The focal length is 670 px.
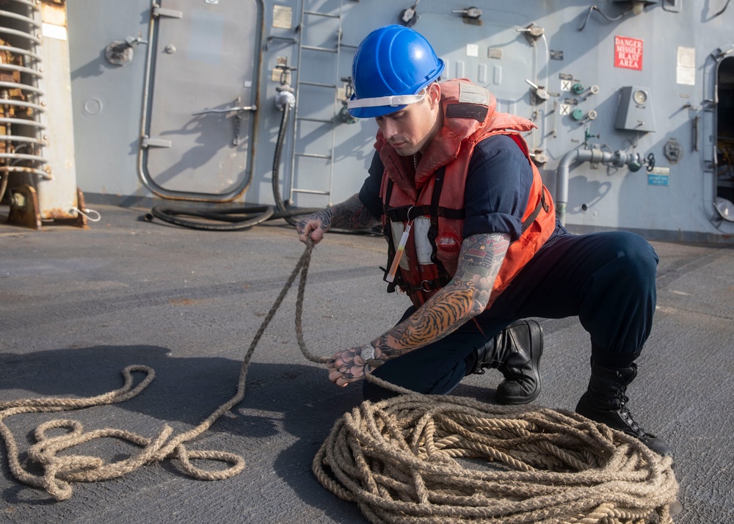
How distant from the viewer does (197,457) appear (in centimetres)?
192

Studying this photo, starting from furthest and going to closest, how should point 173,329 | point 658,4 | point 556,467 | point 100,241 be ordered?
point 658,4 → point 100,241 → point 173,329 → point 556,467

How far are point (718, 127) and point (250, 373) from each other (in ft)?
34.6

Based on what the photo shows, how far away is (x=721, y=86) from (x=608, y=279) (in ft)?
33.3

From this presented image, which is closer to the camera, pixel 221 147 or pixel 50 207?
pixel 50 207

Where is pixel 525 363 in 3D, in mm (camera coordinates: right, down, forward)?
(597, 384, 2518)

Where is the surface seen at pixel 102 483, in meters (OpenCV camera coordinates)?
(-0.69, 0.58, 1.75)

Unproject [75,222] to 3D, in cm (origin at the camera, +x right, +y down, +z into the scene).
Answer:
(-248, -34, 568)

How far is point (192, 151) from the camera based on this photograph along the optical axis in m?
7.02

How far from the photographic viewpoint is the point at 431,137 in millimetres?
2125

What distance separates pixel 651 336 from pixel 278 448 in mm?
2377

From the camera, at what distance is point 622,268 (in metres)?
2.03

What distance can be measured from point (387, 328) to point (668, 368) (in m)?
1.32

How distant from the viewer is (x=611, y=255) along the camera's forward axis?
2.07m

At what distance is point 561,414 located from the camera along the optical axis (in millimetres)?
2086

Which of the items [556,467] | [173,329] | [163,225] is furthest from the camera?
[163,225]

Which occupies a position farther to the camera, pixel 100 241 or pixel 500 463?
pixel 100 241

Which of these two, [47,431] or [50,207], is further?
[50,207]

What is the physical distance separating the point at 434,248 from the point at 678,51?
7.98 meters

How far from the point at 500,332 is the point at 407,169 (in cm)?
72

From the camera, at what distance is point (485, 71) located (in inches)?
313

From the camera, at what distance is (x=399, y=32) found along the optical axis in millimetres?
2061

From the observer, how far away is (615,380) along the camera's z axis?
6.91 ft
